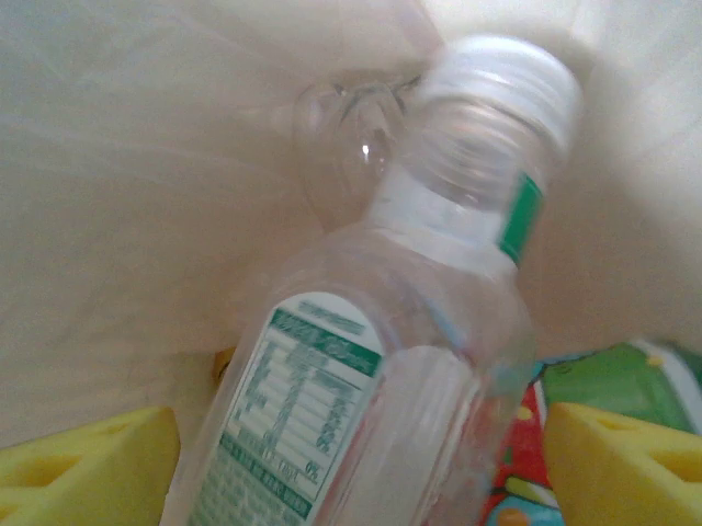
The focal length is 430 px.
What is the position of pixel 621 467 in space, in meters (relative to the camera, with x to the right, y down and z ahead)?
(0.042, 0.031, 0.066)

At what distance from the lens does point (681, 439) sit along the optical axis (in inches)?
2.81

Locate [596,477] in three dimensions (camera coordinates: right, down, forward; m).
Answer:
(0.042, 0.036, 0.073)

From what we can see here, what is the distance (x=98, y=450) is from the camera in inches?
2.72

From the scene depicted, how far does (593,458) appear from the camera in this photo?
74mm

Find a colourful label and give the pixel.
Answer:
(592, 384)

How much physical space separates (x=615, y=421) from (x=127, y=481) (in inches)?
3.48

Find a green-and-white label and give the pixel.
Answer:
(362, 362)

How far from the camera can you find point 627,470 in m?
0.065

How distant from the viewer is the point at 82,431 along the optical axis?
0.249 ft

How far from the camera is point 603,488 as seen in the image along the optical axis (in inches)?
2.80

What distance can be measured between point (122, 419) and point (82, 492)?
0.069 feet

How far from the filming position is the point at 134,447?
7.6 centimetres

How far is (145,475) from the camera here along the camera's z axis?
0.080m
